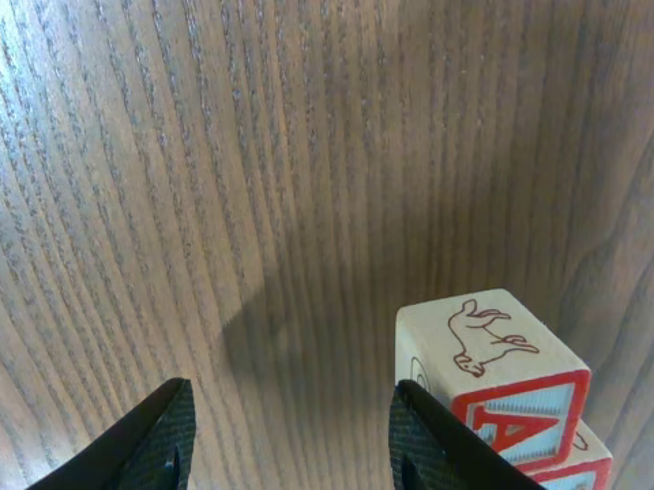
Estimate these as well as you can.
Question: What distance separates point (x=177, y=164) from the camera (meters)? Reply in plain English.
Answer: The camera sees point (x=177, y=164) at a depth of 0.08 m.

Question: Tell me the depth offset from point (x=375, y=40) to point (x=601, y=226). [meters] Reply in plain English.
Answer: Relative to the camera, point (x=601, y=226) is deeper than point (x=375, y=40) by 0.03 m.

Question: Give the 3D distance separating point (x=348, y=36) and point (x=601, y=226). [meters] Reply in plain English.
Answer: The direct distance between point (x=348, y=36) and point (x=601, y=226) works out to 0.08 m.

Question: What's the as-the-crow-flies distance from point (x=60, y=206) to point (x=375, y=40) (meters)? Reply in plain English.
Answer: The vector from point (x=60, y=206) to point (x=375, y=40) has a length of 0.07 m.

Question: Give the depth of point (x=60, y=206) relative to the camera. [meters] Reply in plain English.
Answer: In camera coordinates, point (x=60, y=206) has a depth of 0.08 m.

Question: Straight-line distance, point (x=177, y=164) to point (x=431, y=384) (meters)? Reply in plain English.
Answer: Between point (x=177, y=164) and point (x=431, y=384), the distance is 0.07 m.

